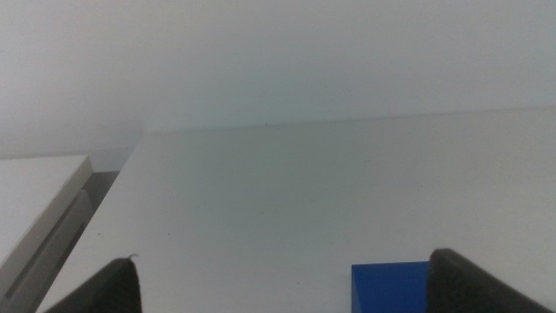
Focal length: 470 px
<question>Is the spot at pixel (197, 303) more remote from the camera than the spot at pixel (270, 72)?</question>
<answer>no</answer>
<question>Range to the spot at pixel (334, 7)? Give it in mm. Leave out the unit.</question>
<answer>562</answer>
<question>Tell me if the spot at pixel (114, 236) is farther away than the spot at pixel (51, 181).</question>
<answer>no</answer>
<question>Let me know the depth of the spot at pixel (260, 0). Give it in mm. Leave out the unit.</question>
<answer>558</answer>
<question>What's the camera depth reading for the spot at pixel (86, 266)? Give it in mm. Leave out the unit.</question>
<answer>401</answer>
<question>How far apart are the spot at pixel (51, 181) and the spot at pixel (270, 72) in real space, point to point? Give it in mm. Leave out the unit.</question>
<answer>293</answer>
